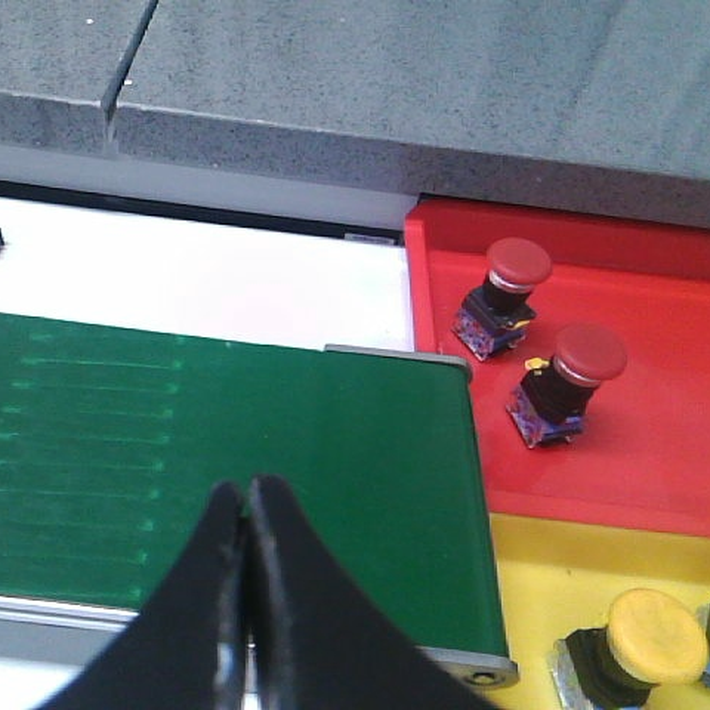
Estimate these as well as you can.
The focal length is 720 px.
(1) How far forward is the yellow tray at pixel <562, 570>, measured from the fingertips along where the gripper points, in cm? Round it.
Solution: 22 centimeters.
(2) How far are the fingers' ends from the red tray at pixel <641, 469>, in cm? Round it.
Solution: 39 centimeters.
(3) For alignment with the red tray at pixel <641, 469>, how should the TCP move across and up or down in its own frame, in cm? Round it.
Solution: Right 23 centimeters and down 15 centimeters.
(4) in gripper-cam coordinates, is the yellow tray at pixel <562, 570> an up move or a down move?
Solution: Down.
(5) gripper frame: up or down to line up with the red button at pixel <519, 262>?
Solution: Down.
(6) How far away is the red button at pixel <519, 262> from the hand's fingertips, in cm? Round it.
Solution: 36 centimeters.
